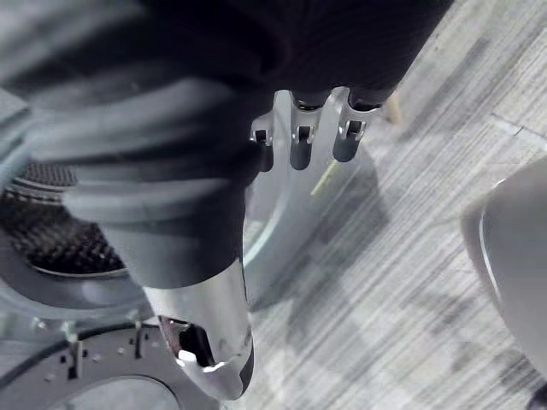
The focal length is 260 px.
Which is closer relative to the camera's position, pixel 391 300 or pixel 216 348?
pixel 216 348

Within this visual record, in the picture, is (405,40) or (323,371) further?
(323,371)

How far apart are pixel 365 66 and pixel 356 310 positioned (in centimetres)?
62.7

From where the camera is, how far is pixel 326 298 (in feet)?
2.14

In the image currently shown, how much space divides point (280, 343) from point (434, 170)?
56.8cm

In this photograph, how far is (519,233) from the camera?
0.476ft

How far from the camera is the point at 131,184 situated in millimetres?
47

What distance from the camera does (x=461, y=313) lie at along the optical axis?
502 mm

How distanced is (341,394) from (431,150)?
1.916ft

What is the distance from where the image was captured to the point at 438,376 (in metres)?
0.51

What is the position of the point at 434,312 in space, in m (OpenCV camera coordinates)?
(0.342, 0.199, 0.526)

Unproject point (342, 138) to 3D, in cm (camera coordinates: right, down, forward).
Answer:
(4.9, -4.7, 16.5)

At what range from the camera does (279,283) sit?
72.9cm

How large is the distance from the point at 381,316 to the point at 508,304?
0.48m

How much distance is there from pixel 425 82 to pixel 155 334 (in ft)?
2.42

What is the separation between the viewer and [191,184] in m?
0.05

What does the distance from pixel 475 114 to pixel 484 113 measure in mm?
14

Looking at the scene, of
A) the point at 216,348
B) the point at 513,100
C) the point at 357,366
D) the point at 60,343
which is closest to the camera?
the point at 216,348

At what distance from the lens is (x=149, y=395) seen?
425 mm

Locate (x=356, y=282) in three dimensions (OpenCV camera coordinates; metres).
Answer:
(0.217, 0.162, 0.616)

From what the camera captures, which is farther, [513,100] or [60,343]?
[513,100]

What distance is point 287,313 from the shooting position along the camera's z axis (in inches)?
27.93

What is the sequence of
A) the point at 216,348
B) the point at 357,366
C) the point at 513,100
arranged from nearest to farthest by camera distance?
the point at 216,348 < the point at 513,100 < the point at 357,366
